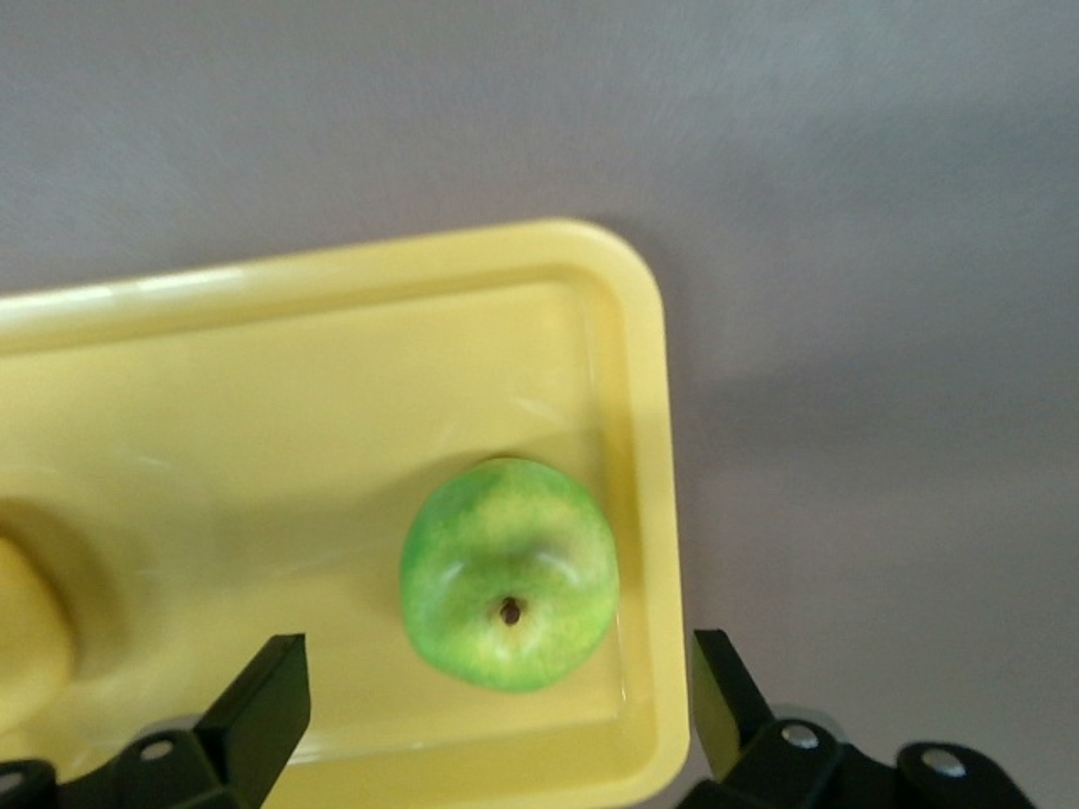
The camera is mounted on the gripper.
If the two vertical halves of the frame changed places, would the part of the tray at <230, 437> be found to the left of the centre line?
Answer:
no
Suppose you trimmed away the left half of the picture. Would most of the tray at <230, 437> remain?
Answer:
no
